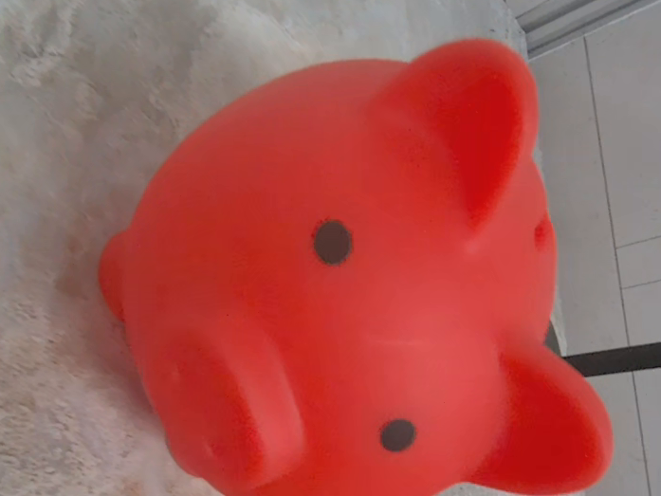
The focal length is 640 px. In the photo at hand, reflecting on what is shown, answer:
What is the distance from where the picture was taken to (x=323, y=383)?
0.122m

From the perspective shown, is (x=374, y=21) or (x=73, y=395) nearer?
(x=73, y=395)

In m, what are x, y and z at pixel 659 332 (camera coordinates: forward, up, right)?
(0.659, -0.082, 0.303)

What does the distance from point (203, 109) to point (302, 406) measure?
0.132 meters

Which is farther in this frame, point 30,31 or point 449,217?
point 30,31

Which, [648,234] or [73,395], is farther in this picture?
[648,234]

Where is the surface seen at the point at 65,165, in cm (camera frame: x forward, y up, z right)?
(16.7, 2.0, -7.1)

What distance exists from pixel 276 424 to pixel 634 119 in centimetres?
68.0

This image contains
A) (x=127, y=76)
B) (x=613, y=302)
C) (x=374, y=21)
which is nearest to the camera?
(x=127, y=76)

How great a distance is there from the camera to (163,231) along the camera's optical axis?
135 millimetres

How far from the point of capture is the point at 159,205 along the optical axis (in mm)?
138

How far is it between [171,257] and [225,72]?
12.7cm

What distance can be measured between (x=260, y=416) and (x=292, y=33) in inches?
8.23

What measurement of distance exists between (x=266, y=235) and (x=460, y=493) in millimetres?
261

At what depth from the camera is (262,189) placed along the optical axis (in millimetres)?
128

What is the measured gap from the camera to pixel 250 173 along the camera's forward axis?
0.427 ft

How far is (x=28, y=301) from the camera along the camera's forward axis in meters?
0.145

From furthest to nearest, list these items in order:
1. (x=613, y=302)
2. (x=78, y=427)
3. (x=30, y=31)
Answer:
(x=613, y=302) → (x=30, y=31) → (x=78, y=427)

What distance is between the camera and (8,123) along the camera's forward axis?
0.155 meters

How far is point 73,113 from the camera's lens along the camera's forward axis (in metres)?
0.175

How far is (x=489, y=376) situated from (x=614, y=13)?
683mm

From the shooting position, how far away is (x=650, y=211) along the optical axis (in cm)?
69.1

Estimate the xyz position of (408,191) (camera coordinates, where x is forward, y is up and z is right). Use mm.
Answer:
(126, 9, 13)
